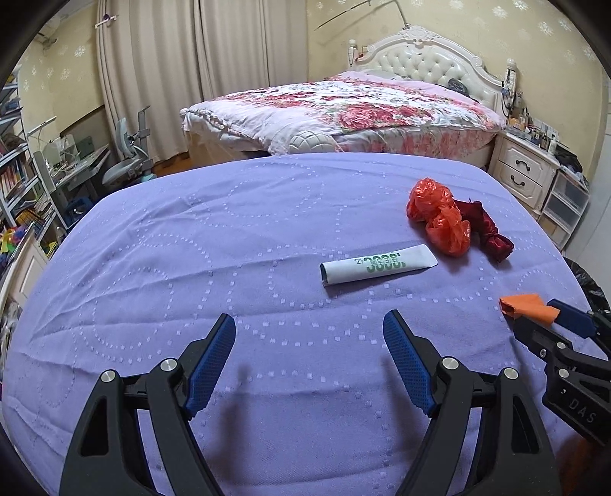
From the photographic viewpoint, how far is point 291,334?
0.452 feet

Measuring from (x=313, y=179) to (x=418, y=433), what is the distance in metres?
0.27

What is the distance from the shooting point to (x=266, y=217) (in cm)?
22.4

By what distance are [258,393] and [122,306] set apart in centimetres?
14.4

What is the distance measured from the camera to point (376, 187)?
0.25 metres

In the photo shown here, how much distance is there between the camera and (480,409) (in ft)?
0.28

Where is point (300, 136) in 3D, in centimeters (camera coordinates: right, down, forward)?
(-1.6, -22.3, 39.3)

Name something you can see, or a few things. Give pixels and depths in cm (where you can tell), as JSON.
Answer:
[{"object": "orange paper", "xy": [527, 305]}, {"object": "plastic bag", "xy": [439, 216], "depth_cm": 16.5}, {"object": "white tube", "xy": [378, 269], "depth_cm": 15.8}, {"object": "satin cloth", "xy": [487, 227], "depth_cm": 16.8}]

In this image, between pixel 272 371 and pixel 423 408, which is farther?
pixel 272 371

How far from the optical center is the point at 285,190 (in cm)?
25.8

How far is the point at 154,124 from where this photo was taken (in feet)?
5.78

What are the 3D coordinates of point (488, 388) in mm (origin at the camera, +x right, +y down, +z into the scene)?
(67, 50, 57)

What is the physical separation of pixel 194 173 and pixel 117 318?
0.848 feet

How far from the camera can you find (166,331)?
138 millimetres

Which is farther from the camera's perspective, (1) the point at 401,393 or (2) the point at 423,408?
(1) the point at 401,393

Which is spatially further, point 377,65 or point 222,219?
point 377,65

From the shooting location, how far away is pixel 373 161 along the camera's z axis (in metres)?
0.30

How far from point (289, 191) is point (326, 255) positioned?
0.360 ft
